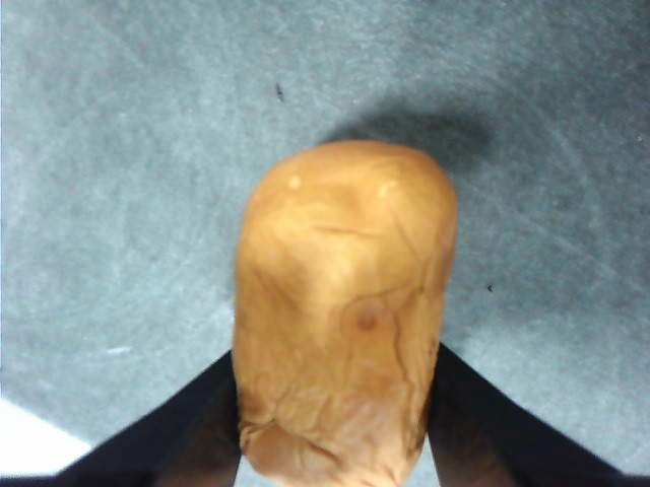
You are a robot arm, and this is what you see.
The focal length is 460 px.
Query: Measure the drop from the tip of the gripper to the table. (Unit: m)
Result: 0.017m
